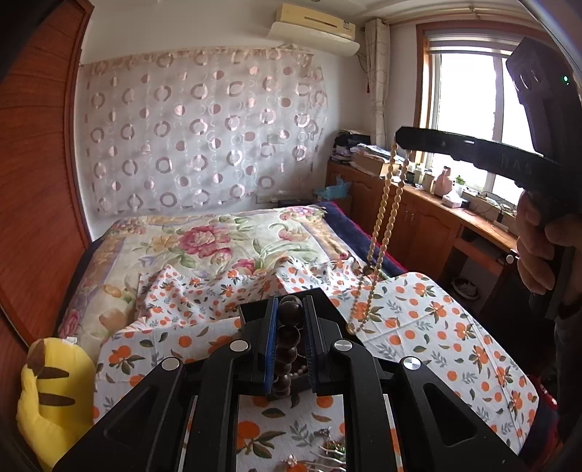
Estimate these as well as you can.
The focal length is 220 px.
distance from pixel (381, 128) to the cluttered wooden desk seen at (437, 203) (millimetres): 1080
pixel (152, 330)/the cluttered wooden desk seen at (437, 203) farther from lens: cluttered wooden desk seen at (437, 203)
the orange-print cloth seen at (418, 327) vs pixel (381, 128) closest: orange-print cloth seen at (418, 327)
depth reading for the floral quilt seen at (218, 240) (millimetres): 1075
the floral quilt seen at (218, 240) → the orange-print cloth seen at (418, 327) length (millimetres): 960
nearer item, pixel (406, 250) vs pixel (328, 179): pixel (406, 250)
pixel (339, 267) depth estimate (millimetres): 904
